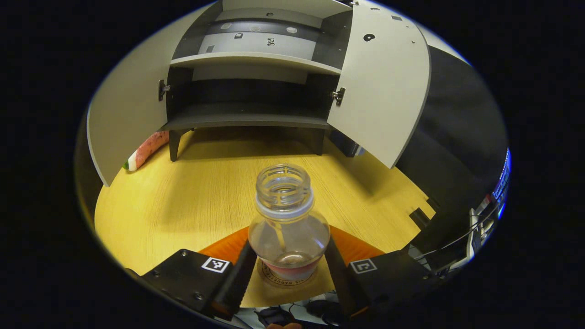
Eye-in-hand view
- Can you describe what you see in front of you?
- A clear bottle with no cap stands between my gripper's two dark fingers on a yellowish wood-grain surface. Behind it is a small cabinet on legs with its pale doors swung wide, and a red and white object lies to its left. The view is a round fisheye image with black corners.
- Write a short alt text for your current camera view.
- Fisheye view of an uncapped clear bottle between two gripper fingers, with an open cabinet behind it.
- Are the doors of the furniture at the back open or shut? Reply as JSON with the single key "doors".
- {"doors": "open"}
- Estimate how far from the lens the spot at pixel 226,193 is. Report lengths in inches. Tell me briefly.
- About 10.1 inches.
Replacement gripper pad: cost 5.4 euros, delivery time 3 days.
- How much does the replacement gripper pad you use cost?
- The replacement gripper pad costs 5.4 euros.
- Of the two, the spot at pixel 318,118 and the spot at pixel 180,174, which one is farther back? Tell me briefly.
- I think the spot at pixel 318,118.
- What distance separates the cabinet at 256,87 from the spot at pixel 226,193? Report lengths in inches. Tell me briefly.
- Roughly 17.0 inches.
